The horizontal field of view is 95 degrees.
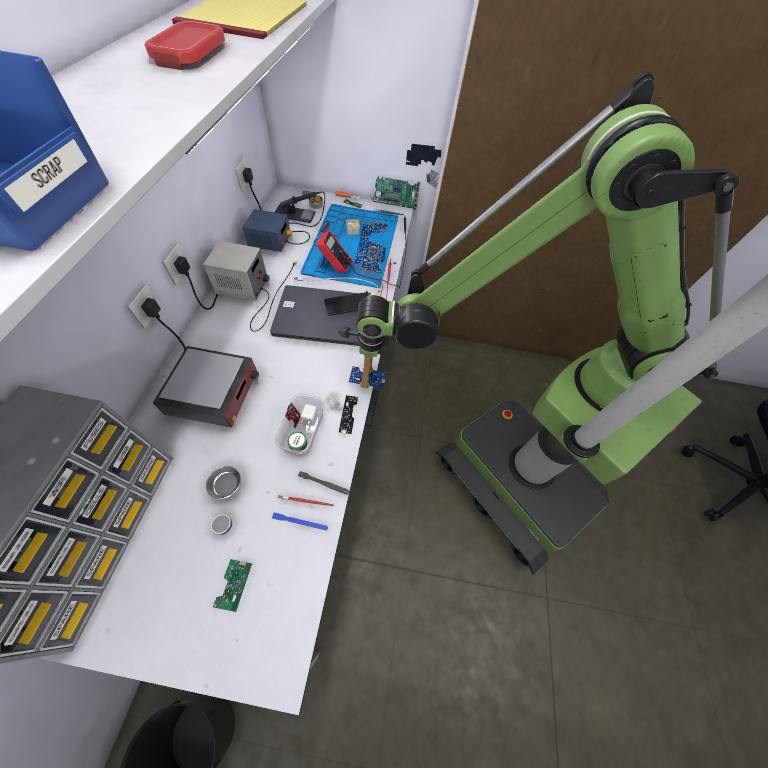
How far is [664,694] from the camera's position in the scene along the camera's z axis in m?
1.310

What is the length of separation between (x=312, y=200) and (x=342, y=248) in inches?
15.11

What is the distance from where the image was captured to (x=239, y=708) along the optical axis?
1.209 meters

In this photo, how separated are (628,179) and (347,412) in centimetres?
76.5

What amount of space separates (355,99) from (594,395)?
1286 millimetres

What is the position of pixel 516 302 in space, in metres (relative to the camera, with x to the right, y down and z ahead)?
(0.692, -0.426, 1.837)

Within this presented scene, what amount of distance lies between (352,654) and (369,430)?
908 mm

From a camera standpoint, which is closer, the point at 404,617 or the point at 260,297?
the point at 260,297

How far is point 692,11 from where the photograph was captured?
0.927 m

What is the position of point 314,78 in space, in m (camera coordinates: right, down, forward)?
(-0.243, -1.069, 1.231)

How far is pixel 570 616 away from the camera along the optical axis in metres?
1.421

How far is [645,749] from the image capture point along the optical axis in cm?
122.6

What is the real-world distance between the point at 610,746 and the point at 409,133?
90.96 inches

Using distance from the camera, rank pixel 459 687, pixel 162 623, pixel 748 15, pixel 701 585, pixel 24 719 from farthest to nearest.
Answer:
pixel 701 585, pixel 459 687, pixel 748 15, pixel 24 719, pixel 162 623

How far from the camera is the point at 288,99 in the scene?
1298mm

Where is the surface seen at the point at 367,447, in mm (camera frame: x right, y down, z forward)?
(-82, 314, 1740)

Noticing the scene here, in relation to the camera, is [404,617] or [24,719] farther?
[404,617]

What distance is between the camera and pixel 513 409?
1639mm

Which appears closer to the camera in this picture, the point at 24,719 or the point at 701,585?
the point at 24,719

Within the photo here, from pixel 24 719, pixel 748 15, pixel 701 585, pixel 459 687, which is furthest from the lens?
pixel 701 585

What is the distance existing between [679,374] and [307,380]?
858 millimetres

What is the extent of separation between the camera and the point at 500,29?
1.016 m

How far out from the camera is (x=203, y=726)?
46.30 inches
